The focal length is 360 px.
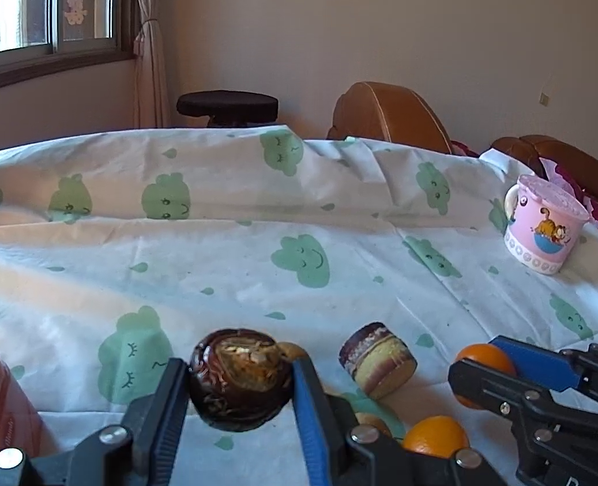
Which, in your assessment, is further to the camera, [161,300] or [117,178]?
[117,178]

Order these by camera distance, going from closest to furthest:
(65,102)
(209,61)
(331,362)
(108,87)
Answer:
(331,362)
(65,102)
(108,87)
(209,61)

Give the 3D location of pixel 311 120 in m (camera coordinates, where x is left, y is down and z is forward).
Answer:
(-0.108, -0.847, 2.351)

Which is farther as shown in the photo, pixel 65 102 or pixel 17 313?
pixel 65 102

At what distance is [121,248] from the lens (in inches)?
9.68

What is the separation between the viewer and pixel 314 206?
12.88 inches

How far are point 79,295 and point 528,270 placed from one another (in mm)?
423

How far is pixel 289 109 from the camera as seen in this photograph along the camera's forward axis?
2313 mm

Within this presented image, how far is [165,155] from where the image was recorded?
0.31 metres

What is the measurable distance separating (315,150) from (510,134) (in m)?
2.62

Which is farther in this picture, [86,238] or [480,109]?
[480,109]

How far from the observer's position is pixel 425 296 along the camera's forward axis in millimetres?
251

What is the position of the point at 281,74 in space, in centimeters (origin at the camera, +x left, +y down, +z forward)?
(7.8, -114.3, 219.3)

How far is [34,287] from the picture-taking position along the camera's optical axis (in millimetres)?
188

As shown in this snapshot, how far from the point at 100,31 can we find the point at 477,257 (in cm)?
223.8

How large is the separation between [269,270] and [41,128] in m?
1.50

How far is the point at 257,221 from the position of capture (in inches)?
12.07

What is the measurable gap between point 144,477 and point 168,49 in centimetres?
257.7

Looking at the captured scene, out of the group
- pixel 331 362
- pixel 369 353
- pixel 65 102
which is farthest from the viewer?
pixel 65 102

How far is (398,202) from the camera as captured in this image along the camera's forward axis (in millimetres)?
355

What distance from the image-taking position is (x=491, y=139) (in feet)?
7.56

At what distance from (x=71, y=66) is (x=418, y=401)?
72.39 inches

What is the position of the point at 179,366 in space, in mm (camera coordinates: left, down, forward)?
(38, 39, 103)
